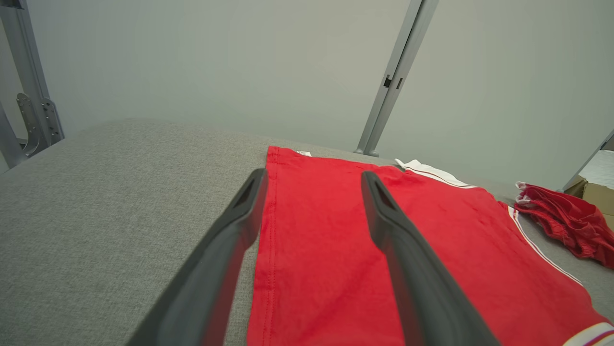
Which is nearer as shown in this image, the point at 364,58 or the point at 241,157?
the point at 241,157

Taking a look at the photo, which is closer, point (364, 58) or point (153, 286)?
point (153, 286)

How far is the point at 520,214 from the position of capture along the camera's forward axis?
39.6cm

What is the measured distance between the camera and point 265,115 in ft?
2.201

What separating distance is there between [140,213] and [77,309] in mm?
92

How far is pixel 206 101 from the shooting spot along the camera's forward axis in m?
0.613

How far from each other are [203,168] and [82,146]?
15.8 cm

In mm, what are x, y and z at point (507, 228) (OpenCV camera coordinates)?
(296, 88, 339)

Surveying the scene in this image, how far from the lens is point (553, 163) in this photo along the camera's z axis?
0.874m

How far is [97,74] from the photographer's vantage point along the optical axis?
0.526 meters

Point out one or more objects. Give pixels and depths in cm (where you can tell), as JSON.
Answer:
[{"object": "cardboard box", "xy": [597, 192]}, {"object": "shirt", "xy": [325, 250], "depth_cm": 23.8}]

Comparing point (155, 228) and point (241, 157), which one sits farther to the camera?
point (241, 157)

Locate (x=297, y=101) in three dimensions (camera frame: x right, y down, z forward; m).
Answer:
(-0.027, -0.188, 0.665)

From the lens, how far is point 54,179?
24.0cm

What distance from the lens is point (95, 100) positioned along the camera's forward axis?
557mm

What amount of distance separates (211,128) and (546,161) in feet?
3.862

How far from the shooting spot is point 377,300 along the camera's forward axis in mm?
208

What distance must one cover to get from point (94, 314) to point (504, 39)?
0.974m
